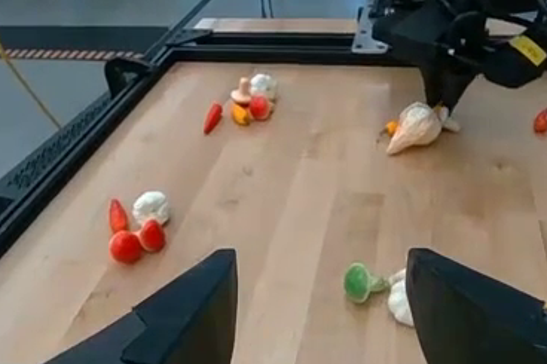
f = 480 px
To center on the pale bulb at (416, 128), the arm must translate right.
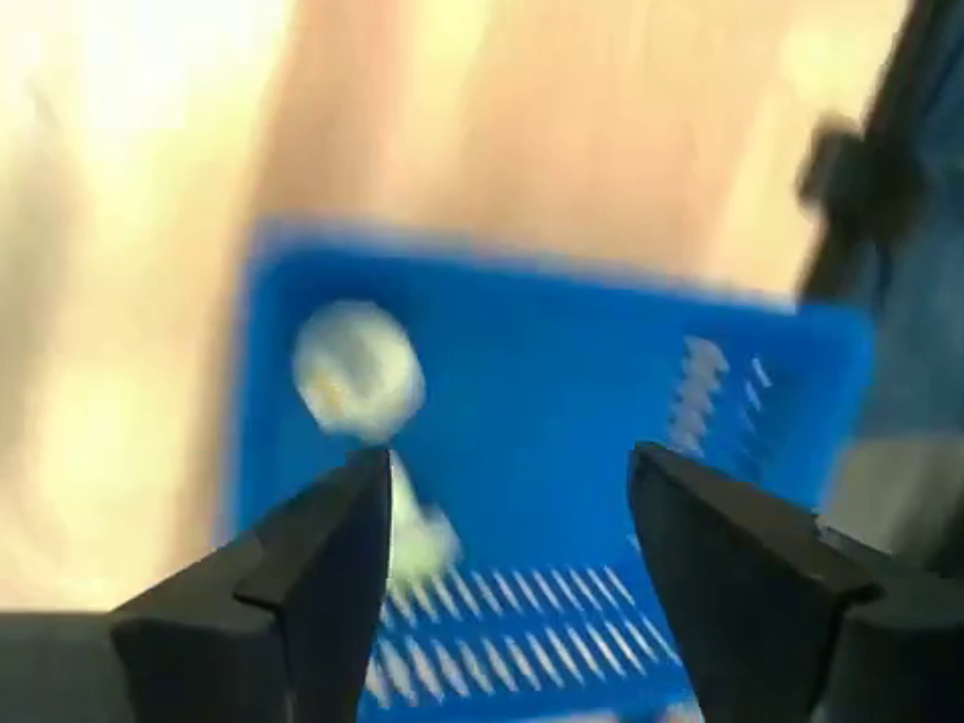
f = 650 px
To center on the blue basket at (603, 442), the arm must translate right.
